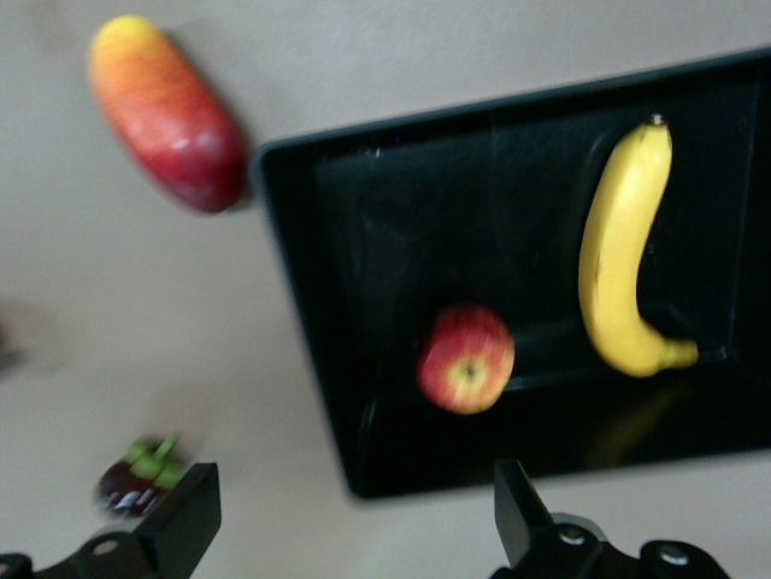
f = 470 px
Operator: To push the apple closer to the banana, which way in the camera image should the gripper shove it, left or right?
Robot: right
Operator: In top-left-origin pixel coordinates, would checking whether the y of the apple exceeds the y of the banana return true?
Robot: yes
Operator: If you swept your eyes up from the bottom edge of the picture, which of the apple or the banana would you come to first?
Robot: the apple
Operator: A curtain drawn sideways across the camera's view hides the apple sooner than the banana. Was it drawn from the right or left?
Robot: left
